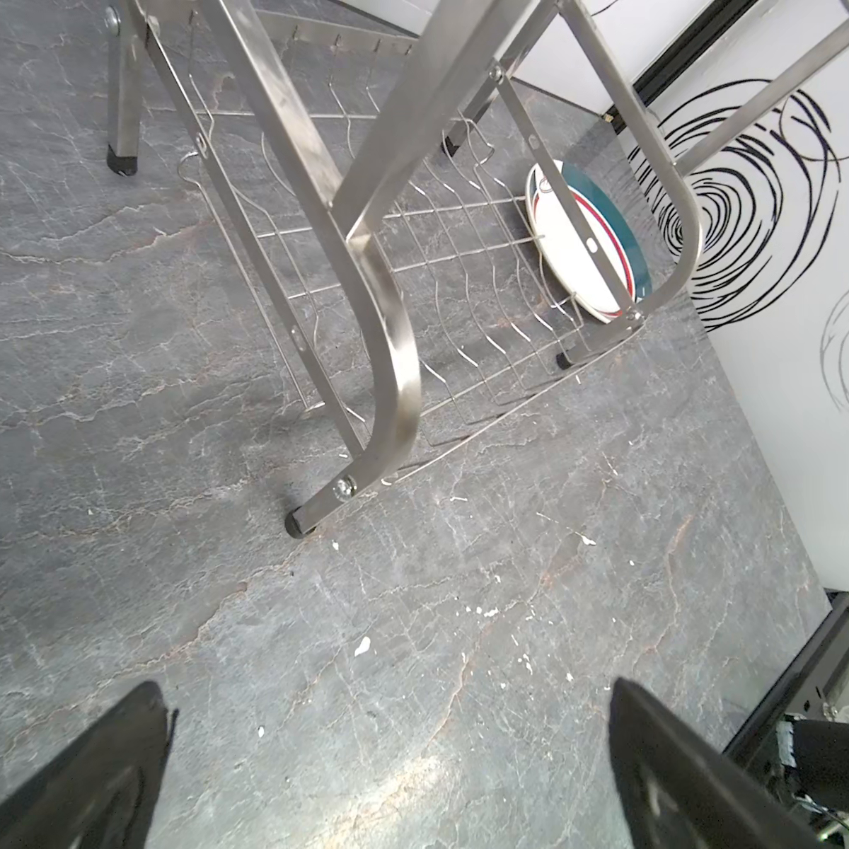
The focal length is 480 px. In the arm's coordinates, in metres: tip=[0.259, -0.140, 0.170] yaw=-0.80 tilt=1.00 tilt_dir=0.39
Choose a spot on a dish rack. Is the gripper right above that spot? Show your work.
Dish rack: at (430, 328)
Going straight down, the gripper lands at: (209, 682)
Gap right in the picture ≈ 0.133 m
Gap up in the picture ≈ 0.233 m
Picture right, in the arm's axes = (cos(yaw), sin(yaw)) = (cos(-0.80), sin(-0.80)) = (0.697, -0.717)
Picture up, in the arm's axes = (-sin(yaw), cos(yaw)) = (0.717, 0.697)
Move = gap right × picture right + gap up × picture up = 0.133 × (0.697, -0.717) + 0.233 × (0.717, 0.697) = (0.260, 0.067) m
New position = tip + move = (0.259, -0.140) + (0.260, 0.067) = (0.519, -0.073) m
Length of the move = √(0.260² + 0.067²) = 0.268 m
Lined up (within 0.02 m)? 0.268 ≥ 0.02, so no
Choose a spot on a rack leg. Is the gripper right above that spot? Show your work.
Rack leg: at (124, 45)
Going straight down, the gripper lands at: (209, 682)
Gap right in the picture ≈ -0.094 m
Gap up in the picture ≈ 0.258 m
Picture right, in the arm's axes = (cos(yaw), sin(yaw)) = (cos(-0.80), sin(-0.80)) = (0.697, -0.717)
Picture up, in the arm's axes = (-sin(yaw), cos(yaw)) = (0.717, 0.697)
Move = gap right × picture right + gap up × picture up = -0.094 × (0.697, -0.717) + 0.258 × (0.717, 0.697) = (0.119, 0.247) m
New position = tip + move = (0.259, -0.140) + (0.119, 0.247) = (0.378, 0.107) m
Length of the move = √(0.119² + 0.247²) = 0.274 m
Lined up (within 0.02 m)? 0.274 ≥ 0.02, so no
